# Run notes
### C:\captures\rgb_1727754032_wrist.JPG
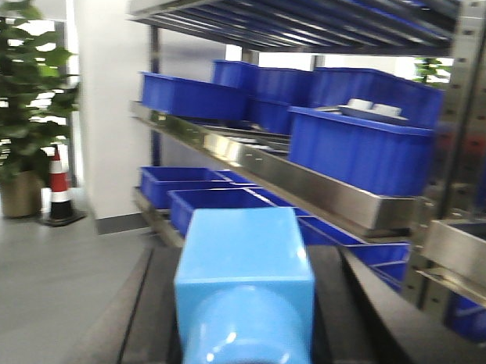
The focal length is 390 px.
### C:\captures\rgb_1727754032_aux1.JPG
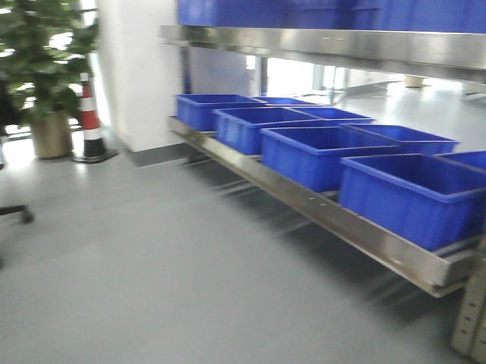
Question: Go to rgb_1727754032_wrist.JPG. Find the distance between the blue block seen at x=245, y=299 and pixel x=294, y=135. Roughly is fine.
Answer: Roughly 104 centimetres.

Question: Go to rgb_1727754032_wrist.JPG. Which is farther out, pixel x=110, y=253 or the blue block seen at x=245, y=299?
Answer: Pixel x=110, y=253.

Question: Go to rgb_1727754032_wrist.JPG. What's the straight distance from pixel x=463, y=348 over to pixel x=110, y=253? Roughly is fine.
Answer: Roughly 246 centimetres.

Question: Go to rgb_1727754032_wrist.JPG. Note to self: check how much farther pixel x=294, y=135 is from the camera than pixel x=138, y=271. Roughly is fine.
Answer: Roughly 100 centimetres.

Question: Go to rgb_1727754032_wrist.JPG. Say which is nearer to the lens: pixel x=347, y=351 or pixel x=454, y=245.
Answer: Pixel x=347, y=351.

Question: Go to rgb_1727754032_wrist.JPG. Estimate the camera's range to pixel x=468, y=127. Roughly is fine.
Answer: Roughly 75 centimetres.

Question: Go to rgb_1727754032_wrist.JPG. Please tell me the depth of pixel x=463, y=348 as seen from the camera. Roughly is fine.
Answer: Roughly 7 centimetres.

